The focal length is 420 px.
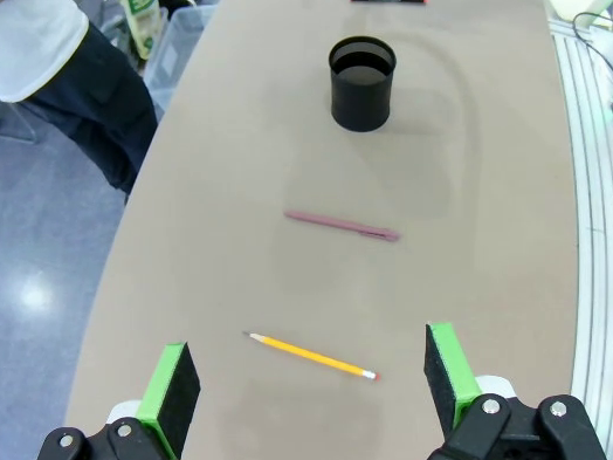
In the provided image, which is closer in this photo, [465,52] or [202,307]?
[202,307]

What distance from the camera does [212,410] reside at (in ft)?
1.471

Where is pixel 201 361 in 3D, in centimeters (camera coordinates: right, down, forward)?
(-12.2, 15.3, 47.0)

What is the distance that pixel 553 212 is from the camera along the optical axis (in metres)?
0.495

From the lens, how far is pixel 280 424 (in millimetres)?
437

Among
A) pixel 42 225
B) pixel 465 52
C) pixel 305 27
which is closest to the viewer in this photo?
pixel 465 52

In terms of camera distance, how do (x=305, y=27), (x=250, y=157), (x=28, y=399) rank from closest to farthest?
(x=250, y=157)
(x=305, y=27)
(x=28, y=399)

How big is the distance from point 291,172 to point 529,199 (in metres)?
0.316

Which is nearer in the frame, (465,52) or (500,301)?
(500,301)

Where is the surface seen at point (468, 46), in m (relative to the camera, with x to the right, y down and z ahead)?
(0.260, -0.294, 0.605)

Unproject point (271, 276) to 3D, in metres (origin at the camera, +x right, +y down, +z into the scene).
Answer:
(-0.041, 0.055, 0.500)

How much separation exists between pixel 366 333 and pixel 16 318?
169.1 centimetres

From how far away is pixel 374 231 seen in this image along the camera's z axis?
0.506m

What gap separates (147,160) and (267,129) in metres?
0.177

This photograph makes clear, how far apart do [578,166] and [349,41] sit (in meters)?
0.483

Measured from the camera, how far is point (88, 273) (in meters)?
1.548

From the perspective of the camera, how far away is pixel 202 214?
1.760 feet

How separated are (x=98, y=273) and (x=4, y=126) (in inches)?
47.05

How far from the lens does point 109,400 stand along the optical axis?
0.458 m

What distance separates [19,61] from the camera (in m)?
0.751

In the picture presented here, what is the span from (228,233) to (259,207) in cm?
5.0

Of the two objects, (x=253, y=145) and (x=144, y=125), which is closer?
(x=253, y=145)

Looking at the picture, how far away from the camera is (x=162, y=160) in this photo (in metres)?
0.573
